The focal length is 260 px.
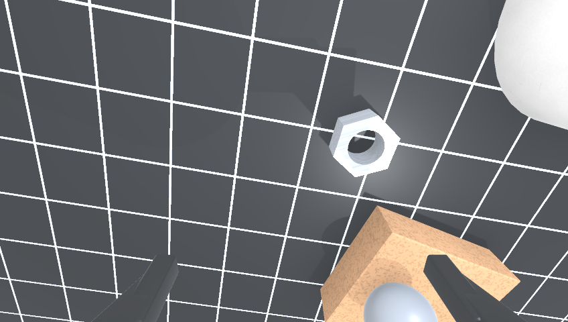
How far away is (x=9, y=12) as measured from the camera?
0.135 m

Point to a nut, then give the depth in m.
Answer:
(370, 156), 0.155 m

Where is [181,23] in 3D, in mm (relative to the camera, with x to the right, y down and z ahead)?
(-53, -71, 137)

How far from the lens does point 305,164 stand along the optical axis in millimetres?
168

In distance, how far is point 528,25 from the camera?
0.391 feet

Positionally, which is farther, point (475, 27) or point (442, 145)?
point (442, 145)

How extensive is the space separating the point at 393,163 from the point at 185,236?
0.152 m

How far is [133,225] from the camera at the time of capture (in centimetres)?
18.8

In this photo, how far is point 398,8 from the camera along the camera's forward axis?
133 mm

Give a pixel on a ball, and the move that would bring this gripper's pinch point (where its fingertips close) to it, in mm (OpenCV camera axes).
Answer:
(397, 304), offset (53, 35, 33)

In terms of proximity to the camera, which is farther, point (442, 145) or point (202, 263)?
point (202, 263)

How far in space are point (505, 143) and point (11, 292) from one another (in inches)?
14.97

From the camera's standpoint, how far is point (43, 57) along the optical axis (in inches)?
5.65

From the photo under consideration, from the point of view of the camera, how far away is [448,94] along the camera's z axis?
15.0 cm

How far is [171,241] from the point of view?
194mm

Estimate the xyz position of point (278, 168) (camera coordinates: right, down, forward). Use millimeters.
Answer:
(-3, 5, 169)

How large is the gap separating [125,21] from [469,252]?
0.245 meters

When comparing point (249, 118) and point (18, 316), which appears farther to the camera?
point (18, 316)

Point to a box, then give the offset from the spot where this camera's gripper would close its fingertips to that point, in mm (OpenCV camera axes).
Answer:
(403, 261), offset (65, 19, 53)

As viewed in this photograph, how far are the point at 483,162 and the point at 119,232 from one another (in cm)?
25.0
